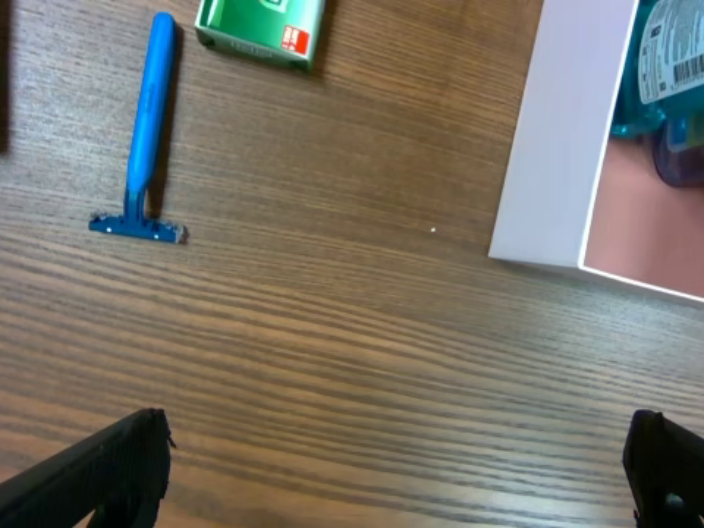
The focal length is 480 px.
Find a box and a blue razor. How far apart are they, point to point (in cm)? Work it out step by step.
Box: at (267, 30), depth: about 23.2 cm
Blue razor: at (132, 225), depth: about 23.9 cm
Offset in the image plane: about 11.8 cm
Depth offset = 23.9 - 23.2 = 0.7 cm
Straight-line distance = sqrt(offset in the image plane^2 + depth offset^2) = sqrt(11.8^2 + 0.7^2) = 11.8 cm
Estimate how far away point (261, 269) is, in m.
0.26
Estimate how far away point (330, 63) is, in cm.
26.6
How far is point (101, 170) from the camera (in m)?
0.24
